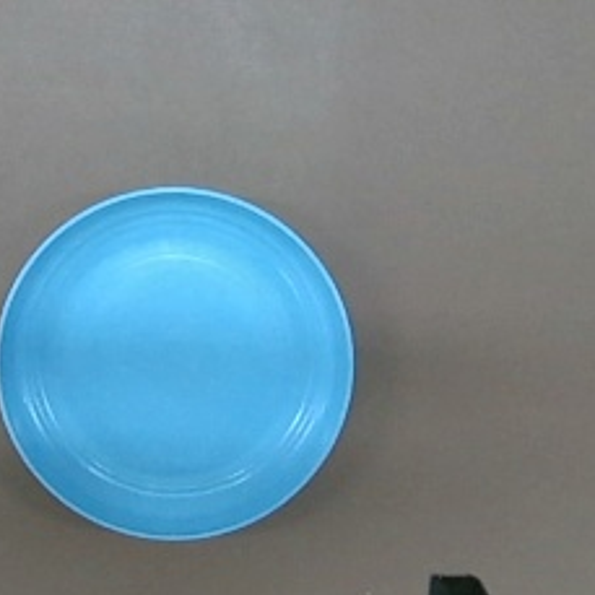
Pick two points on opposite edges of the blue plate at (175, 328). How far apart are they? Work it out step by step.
Real size ~ 19.7 cm
Edges: (174, 188), (174, 539)
Size in the image = 539 - 188 = 351 px
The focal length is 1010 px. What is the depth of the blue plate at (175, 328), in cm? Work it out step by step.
Depth = focal length * real size / size in the image = 1010 * 19.7 / 351 = 56.7 cm
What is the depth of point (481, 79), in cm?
57.0
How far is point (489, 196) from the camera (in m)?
0.575
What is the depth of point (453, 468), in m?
0.586
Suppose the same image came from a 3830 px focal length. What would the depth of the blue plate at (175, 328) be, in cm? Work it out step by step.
Depth = focal length * real size / size in the image = 3830 * 19.7 / 351 = 215.0 cm
